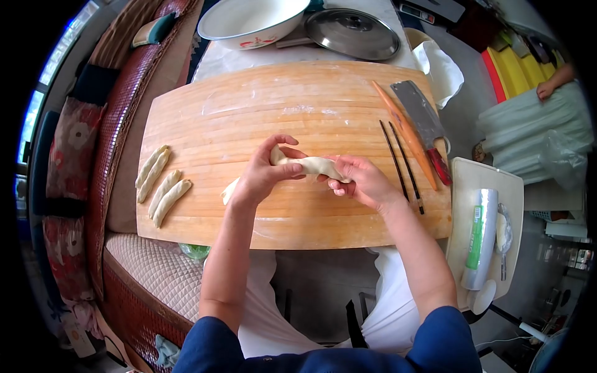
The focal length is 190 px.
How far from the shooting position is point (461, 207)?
434 mm

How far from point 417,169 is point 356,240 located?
22.9 cm

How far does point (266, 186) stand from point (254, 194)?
0.025 metres

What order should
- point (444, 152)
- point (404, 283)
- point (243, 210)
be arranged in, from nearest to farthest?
point (243, 210)
point (404, 283)
point (444, 152)

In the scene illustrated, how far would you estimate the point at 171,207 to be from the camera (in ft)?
1.413

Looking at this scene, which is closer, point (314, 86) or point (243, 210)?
point (243, 210)

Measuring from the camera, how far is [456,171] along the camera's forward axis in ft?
1.432

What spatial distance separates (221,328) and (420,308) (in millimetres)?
361

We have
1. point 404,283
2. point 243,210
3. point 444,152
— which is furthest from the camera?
point 444,152

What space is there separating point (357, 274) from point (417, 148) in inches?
27.08

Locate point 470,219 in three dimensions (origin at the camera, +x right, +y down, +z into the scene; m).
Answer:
(0.500, 0.078, 0.433)

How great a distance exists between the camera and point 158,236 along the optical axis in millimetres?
430

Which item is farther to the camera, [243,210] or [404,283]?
[404,283]

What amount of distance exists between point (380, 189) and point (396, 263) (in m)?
0.222

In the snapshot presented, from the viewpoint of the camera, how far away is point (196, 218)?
42.1 centimetres

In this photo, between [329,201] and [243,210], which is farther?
[329,201]

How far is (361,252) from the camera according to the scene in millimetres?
853

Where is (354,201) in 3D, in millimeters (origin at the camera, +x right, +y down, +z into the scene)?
(99, 14, 417)

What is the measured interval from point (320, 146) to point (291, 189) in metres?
0.117

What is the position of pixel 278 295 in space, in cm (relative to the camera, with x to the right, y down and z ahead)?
(-14.4, 47.7, 81.2)

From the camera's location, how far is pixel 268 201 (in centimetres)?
42.0

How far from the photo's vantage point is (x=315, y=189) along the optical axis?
1.370ft

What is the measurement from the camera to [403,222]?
11.95 inches
